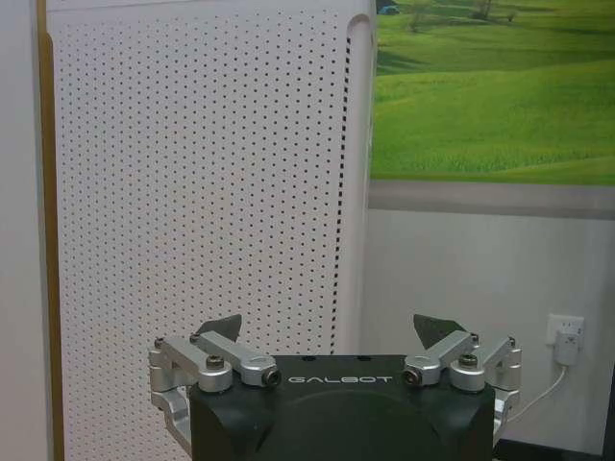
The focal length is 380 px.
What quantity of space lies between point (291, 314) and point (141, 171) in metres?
0.346

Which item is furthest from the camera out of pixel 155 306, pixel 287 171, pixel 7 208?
pixel 7 208

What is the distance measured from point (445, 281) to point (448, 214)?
18.7 centimetres

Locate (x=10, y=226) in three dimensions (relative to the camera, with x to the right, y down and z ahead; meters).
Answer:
(-0.595, -0.021, 0.746)

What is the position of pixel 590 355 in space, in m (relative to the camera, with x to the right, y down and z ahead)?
(0.739, 0.314, 0.987)

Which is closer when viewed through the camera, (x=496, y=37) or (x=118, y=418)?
(x=118, y=418)

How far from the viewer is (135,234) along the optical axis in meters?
0.650

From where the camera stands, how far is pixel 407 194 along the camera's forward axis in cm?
105.0

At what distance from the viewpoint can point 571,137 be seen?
945mm

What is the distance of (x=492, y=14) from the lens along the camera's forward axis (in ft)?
3.137

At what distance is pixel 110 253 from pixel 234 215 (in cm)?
25.0

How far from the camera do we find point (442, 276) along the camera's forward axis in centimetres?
105.3

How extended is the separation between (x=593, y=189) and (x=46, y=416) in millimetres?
1363

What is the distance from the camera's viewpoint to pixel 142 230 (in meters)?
0.646

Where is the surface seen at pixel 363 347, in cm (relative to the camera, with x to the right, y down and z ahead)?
(16.2, 32.9, 112.3)

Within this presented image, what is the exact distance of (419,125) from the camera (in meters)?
1.024

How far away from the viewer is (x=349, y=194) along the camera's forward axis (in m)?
0.576

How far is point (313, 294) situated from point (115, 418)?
0.462m

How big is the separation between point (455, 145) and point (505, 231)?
26.7cm

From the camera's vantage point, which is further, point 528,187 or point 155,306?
point 528,187

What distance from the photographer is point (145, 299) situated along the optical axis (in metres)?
0.660

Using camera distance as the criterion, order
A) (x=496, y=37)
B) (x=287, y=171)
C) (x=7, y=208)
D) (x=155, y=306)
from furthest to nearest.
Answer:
(x=496, y=37) > (x=7, y=208) > (x=155, y=306) > (x=287, y=171)

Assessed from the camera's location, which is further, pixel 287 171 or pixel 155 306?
pixel 155 306
